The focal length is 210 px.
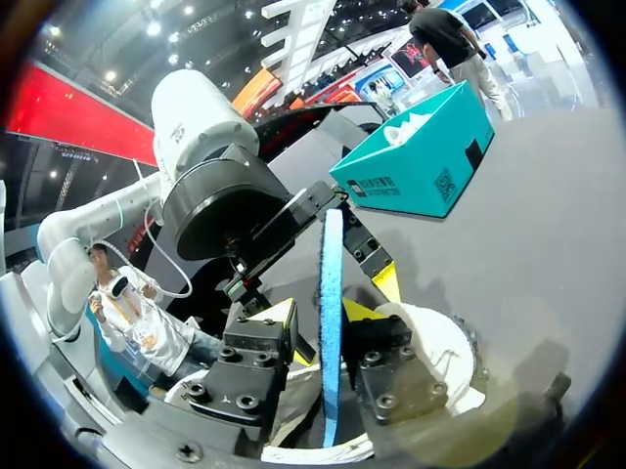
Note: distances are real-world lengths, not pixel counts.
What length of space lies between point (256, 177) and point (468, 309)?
22.9cm

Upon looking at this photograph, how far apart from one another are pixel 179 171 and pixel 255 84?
7.081 meters

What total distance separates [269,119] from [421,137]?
245.9cm

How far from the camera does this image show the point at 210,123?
0.148m

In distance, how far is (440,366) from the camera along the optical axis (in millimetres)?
73

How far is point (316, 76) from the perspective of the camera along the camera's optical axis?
5.750 m

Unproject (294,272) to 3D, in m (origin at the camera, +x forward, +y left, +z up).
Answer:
(0.601, 0.067, -0.139)

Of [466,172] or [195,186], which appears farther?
[466,172]

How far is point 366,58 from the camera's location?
5.690 meters

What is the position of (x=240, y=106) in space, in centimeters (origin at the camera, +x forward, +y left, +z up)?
(538.2, 240.8, 371.4)

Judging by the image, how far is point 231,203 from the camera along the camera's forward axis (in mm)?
105

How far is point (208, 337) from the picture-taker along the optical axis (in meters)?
1.021

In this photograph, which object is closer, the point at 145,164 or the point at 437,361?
the point at 437,361

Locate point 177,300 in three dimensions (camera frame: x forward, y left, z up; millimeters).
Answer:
(2122, 1819, -982)

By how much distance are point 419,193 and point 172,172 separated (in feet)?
1.114

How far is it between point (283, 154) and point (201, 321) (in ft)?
7.781

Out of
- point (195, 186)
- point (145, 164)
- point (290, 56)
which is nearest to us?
point (195, 186)

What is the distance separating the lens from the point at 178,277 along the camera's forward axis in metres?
2.179

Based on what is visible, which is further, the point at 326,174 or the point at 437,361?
the point at 326,174

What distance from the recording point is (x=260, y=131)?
2327 mm

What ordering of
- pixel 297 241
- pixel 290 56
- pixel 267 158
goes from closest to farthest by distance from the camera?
pixel 297 241, pixel 267 158, pixel 290 56

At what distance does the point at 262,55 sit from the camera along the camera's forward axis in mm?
4854

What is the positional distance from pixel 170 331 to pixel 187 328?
114 millimetres
